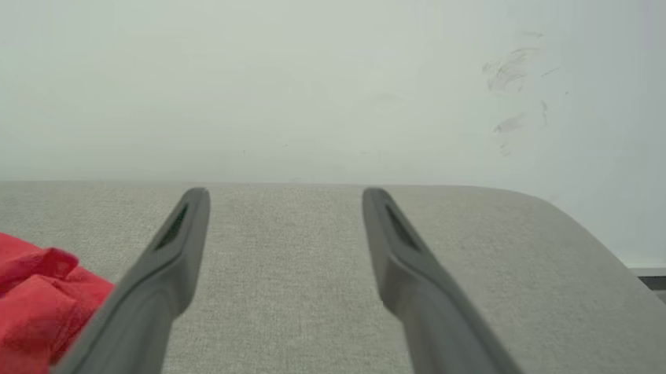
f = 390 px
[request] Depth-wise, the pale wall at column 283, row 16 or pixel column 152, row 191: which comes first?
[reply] pixel column 152, row 191
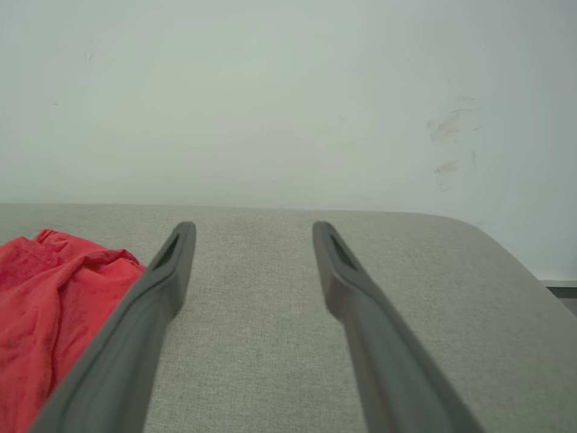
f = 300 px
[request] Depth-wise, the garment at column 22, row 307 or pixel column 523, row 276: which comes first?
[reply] garment at column 22, row 307
